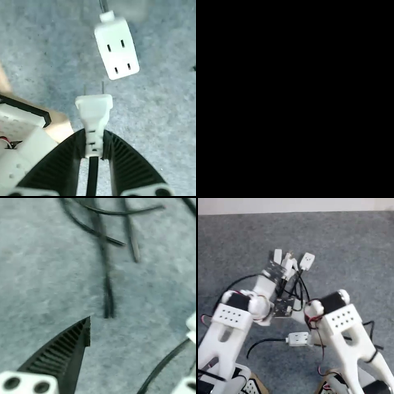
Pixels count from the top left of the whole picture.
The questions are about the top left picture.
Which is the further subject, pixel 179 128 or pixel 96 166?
pixel 179 128

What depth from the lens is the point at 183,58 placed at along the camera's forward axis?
0.174m

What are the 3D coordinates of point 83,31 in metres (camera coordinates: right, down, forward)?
(-0.013, -0.062, 0.173)

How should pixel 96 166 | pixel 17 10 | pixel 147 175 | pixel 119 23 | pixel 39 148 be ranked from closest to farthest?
pixel 147 175, pixel 96 166, pixel 119 23, pixel 17 10, pixel 39 148

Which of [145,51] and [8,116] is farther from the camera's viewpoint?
[8,116]

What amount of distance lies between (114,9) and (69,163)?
0.133 m

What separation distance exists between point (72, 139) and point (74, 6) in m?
0.118

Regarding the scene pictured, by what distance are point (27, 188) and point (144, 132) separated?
163 mm

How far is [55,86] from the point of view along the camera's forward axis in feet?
0.665

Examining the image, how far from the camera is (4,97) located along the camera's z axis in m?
0.215

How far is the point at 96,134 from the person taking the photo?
118mm

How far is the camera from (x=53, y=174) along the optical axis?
0.088 m

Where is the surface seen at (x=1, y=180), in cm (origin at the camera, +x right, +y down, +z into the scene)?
(-7.9, 6.8, 15.6)

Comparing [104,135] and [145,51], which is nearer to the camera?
[104,135]

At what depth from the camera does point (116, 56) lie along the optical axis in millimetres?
158

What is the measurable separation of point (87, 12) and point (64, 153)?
12.5cm

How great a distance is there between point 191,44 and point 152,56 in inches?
1.44

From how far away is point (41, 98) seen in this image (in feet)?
0.692

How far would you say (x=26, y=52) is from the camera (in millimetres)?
189

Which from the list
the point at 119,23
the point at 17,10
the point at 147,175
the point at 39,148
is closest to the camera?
the point at 147,175

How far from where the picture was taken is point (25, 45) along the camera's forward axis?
18.6cm

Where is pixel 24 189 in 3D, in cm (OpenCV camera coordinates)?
(-3.1, 3.9, 8.0)

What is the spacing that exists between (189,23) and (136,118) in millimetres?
109
